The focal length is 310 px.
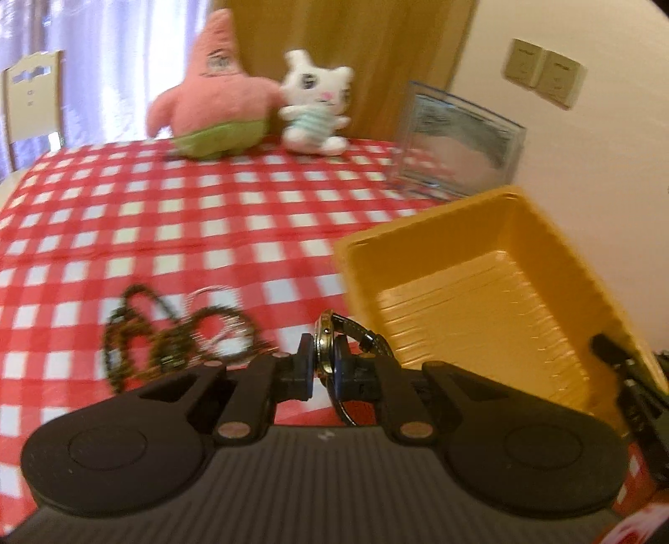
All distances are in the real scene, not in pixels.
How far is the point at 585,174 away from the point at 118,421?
550 millimetres

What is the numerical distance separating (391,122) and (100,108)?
1216 mm

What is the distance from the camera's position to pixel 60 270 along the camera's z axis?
9.52 inches

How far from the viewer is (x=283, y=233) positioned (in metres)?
0.357

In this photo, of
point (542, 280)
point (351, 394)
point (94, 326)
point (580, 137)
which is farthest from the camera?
point (580, 137)

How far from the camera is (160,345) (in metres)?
0.217

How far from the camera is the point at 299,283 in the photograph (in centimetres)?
30.7

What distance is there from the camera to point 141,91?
999mm

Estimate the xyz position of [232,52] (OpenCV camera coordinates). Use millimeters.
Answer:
(-145, -329, 385)

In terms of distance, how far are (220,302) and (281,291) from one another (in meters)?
0.058

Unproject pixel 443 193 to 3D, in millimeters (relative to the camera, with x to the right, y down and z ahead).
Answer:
(192, -117, 475)

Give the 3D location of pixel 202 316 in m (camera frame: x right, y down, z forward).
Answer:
(-0.108, 0.045, 0.258)

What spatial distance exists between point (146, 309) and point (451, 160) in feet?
1.502

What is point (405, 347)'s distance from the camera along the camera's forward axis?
269 millimetres

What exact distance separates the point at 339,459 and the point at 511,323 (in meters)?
0.286

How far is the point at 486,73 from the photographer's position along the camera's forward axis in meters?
0.474

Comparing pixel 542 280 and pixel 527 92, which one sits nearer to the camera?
pixel 542 280

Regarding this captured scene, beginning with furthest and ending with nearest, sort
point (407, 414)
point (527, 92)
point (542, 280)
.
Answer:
1. point (527, 92)
2. point (542, 280)
3. point (407, 414)

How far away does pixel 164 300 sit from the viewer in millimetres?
259

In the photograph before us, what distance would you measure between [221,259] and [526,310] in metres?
0.322

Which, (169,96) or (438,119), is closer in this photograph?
(169,96)

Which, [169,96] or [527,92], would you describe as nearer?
[169,96]

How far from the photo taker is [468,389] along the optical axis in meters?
0.077
